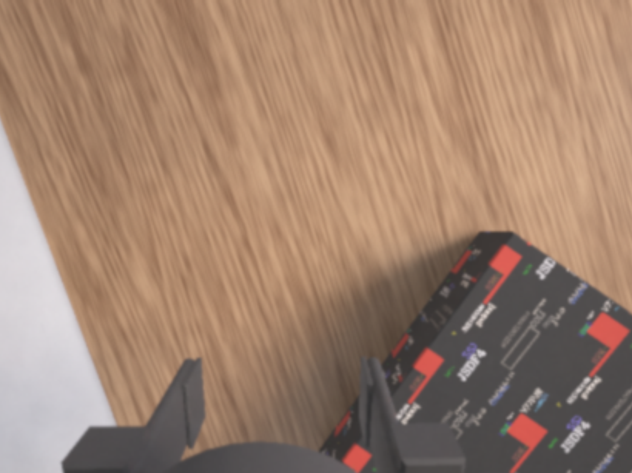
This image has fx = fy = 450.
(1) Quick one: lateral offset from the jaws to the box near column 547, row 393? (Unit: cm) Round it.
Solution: right by 11 centimeters
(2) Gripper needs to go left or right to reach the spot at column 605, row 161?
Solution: right
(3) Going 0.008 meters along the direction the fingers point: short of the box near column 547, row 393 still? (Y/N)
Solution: Y
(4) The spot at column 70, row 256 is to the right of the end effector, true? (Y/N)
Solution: N
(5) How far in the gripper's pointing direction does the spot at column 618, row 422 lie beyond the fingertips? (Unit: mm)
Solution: about 13 millimeters
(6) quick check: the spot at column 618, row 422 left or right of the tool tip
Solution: right
